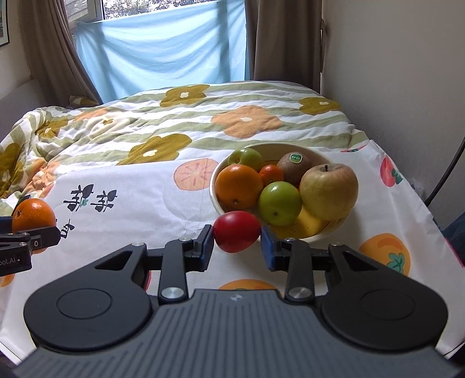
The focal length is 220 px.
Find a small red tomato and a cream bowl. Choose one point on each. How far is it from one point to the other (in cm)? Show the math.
Small red tomato: pixel (237, 235), depth ≈ 13.1 cm
Cream bowl: pixel (216, 200), depth ≈ 27.0 cm
Offset in the image plane ≈ 2.6 cm
Depth offset = 27.0 − 13.1 = 13.9 cm
Total distance = √(offset in the image plane² + depth offset²) = √(2.6² + 13.9²) = 14.1 cm
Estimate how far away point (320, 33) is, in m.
1.089
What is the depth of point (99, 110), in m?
1.053
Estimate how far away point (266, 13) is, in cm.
104.8
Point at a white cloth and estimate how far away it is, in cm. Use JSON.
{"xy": [139, 198], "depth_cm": 32.6}
